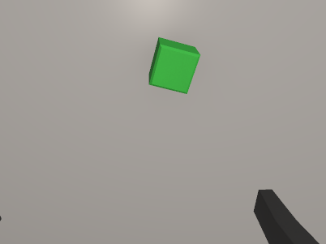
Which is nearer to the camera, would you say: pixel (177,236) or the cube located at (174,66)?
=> The cube located at (174,66).
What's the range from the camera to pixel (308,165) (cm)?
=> 22.3 cm.
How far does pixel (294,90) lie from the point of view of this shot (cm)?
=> 19.5 cm.
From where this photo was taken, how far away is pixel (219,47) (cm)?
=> 18.0 cm.
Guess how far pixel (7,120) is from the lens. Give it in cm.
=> 19.3 cm.
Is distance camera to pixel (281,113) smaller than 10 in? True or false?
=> True.
